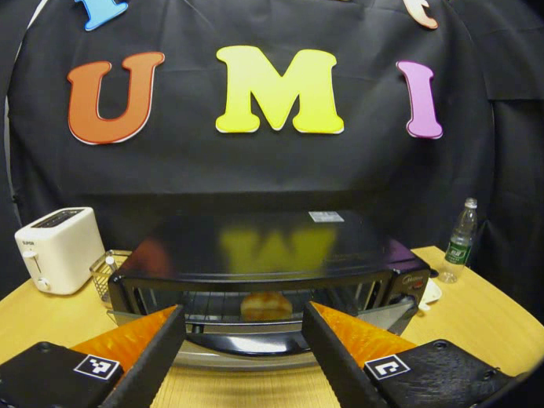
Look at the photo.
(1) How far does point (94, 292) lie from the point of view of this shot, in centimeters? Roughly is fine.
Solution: 38 centimeters.
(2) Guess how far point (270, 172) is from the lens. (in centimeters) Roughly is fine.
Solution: 59 centimeters.
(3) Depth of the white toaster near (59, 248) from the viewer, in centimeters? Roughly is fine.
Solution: 32 centimeters.
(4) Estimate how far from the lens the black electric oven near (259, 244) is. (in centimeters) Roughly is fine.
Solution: 27 centimeters.
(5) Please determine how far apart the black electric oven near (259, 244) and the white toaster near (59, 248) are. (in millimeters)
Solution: 369 millimeters.
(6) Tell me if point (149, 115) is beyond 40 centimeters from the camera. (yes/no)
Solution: Yes.
